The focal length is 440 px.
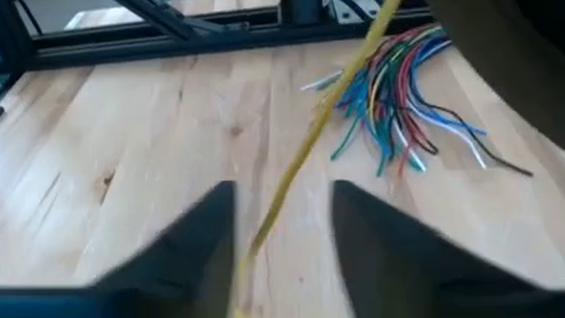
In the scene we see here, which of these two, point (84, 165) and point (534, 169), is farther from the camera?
point (84, 165)

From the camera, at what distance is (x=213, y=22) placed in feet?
1.696

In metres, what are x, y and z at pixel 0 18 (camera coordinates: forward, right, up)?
(0.466, -0.324, 0.162)

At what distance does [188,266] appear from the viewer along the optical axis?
6.4cm

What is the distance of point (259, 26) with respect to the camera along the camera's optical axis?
0.486m

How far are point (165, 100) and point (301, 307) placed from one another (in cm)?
25.8

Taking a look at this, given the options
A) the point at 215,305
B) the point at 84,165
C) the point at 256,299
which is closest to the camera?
the point at 215,305

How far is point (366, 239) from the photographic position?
3.42 inches

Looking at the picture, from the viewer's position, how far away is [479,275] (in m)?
0.066

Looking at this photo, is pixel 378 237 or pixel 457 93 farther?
pixel 457 93

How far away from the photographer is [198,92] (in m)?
0.434

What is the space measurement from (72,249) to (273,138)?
175 mm

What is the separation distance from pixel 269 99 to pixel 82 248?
0.677 feet

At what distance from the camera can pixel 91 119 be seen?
416 millimetres

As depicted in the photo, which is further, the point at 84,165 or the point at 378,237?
the point at 84,165

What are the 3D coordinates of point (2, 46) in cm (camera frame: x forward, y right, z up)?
(48.7, -33.5, 13.4)

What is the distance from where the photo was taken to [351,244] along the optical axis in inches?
3.72

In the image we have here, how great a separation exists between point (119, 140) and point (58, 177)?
6.0cm

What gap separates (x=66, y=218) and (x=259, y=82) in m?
0.217

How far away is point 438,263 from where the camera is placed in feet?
0.226

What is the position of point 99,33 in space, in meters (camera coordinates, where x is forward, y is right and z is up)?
(0.527, -0.232, 0.160)

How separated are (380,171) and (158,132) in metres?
0.197

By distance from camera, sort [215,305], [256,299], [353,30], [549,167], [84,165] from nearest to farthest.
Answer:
1. [215,305]
2. [256,299]
3. [549,167]
4. [84,165]
5. [353,30]
